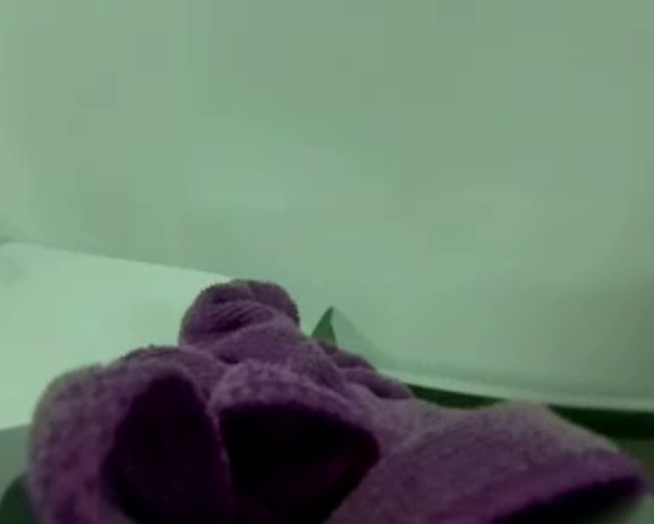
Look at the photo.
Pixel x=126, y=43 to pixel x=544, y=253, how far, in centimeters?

53.0

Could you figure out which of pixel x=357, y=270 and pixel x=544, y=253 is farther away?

pixel x=357, y=270

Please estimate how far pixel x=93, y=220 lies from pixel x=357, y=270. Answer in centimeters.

54.6

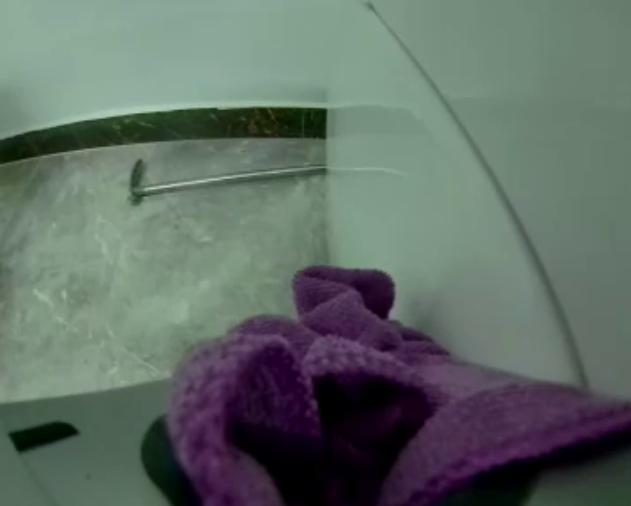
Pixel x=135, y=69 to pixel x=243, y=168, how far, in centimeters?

34.0

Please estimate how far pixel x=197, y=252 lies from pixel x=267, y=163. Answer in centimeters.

27.6

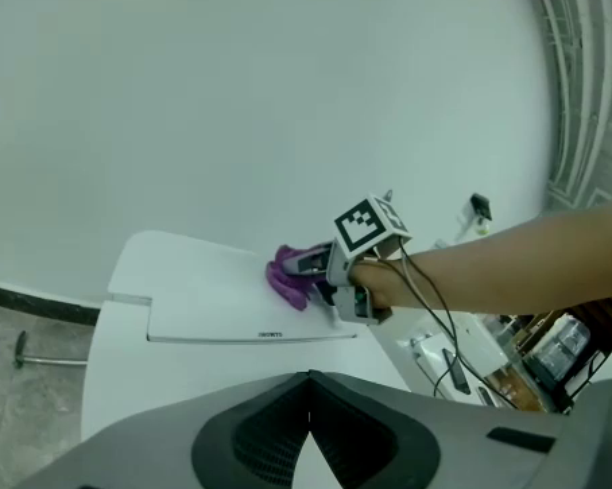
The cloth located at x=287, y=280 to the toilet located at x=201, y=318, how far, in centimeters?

15.1

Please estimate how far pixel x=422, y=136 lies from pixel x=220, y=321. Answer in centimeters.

83.4

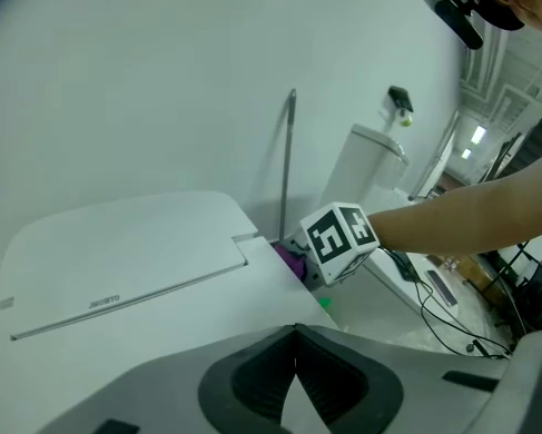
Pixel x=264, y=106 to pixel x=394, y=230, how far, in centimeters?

51.3

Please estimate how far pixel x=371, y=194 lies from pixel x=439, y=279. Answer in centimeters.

43.1

